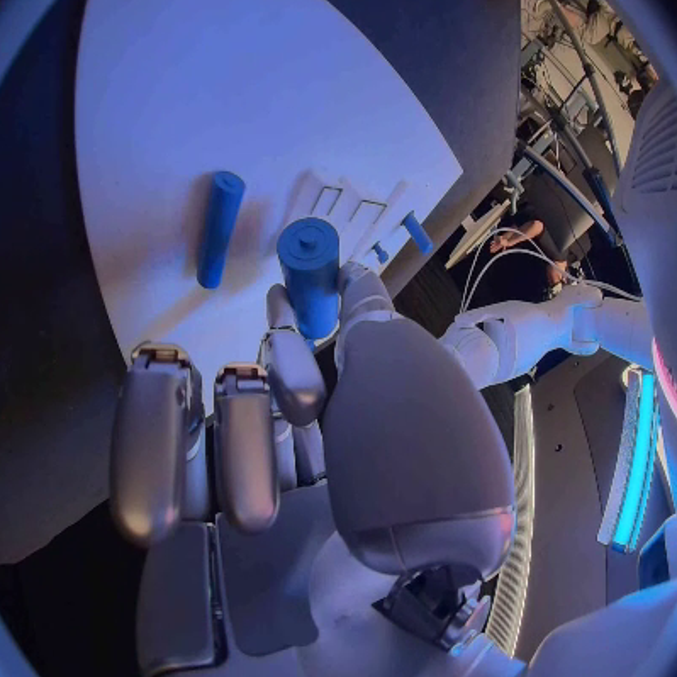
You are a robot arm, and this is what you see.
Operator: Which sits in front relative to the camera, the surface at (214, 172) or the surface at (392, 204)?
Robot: surface at (214, 172)
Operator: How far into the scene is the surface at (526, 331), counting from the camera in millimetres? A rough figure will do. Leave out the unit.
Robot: 321
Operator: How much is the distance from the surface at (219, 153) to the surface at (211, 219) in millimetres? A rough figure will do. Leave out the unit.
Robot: 24
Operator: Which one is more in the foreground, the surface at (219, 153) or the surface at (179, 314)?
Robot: surface at (219, 153)
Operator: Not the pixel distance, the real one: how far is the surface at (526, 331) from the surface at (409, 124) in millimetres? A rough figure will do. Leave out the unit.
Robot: 349
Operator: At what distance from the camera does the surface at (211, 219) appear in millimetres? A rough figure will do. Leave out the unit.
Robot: 87
